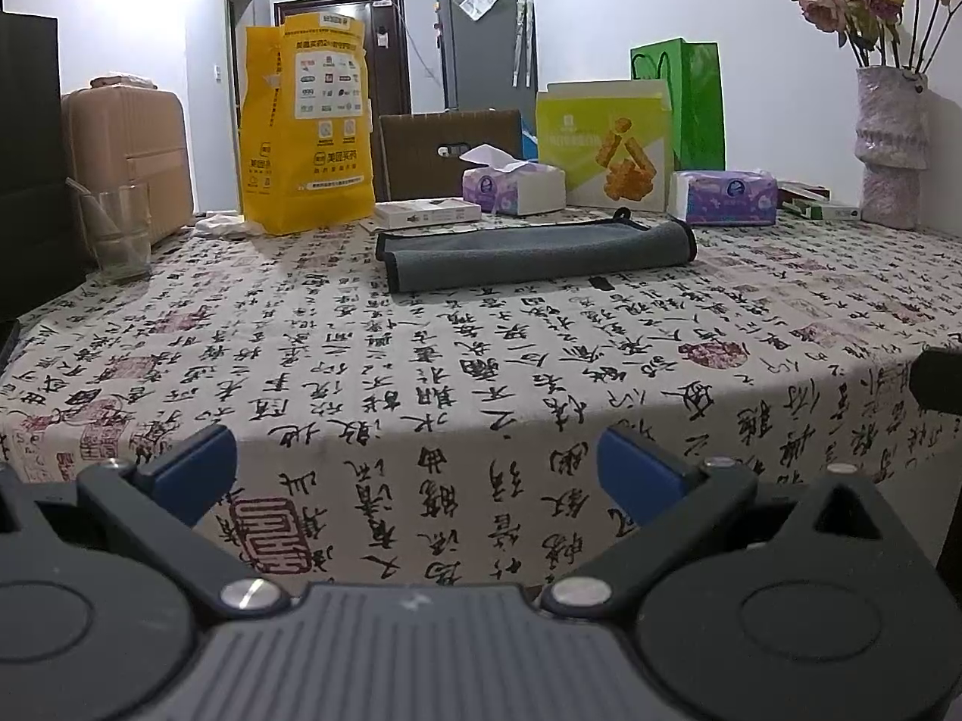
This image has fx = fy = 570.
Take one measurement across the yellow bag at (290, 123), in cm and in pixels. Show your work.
Physical size ≈ 20.3 cm
Edge pixels: (239, 125), (373, 121)
Size in pixels = sqrt((373 - 239)^2 + (125 - 121)^2) = 134 px
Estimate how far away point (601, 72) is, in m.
2.20
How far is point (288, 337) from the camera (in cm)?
39.2
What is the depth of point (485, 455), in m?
0.27
